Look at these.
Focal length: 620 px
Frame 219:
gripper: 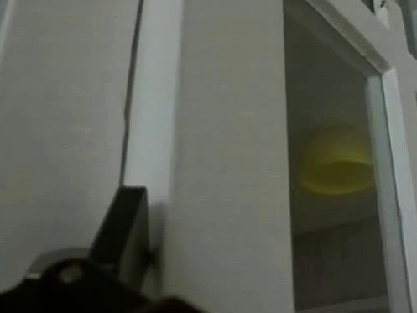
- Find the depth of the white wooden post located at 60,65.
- 16.8 centimeters
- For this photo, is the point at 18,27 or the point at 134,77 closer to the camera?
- the point at 18,27
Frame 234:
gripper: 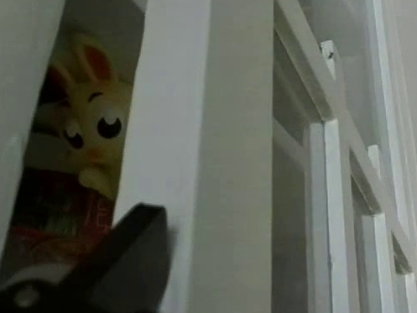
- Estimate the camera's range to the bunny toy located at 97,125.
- 35.3 centimeters
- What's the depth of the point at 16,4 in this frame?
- 20.1 centimeters
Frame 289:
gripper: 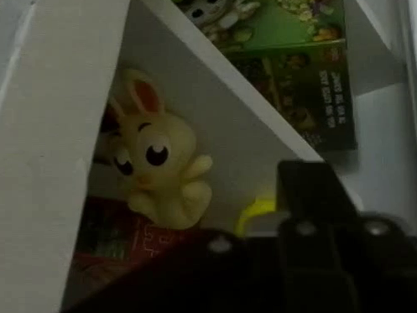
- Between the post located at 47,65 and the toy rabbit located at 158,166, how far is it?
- 17.8 centimeters
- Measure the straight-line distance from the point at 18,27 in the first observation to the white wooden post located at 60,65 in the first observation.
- 1.5 centimeters
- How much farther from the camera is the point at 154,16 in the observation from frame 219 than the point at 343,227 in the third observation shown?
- 6.4 centimeters
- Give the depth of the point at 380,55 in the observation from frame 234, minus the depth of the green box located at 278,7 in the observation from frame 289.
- 9.9 centimeters
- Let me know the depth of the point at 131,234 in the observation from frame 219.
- 13.1 centimeters
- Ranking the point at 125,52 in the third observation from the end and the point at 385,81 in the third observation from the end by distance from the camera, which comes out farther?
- the point at 385,81 in the third observation from the end
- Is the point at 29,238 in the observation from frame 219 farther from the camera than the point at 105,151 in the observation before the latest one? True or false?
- false
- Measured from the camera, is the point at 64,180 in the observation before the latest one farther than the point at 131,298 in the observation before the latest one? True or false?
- true
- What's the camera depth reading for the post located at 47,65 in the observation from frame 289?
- 21.4 centimeters
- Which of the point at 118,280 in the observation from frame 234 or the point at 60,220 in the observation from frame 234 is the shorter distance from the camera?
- the point at 118,280 in the observation from frame 234
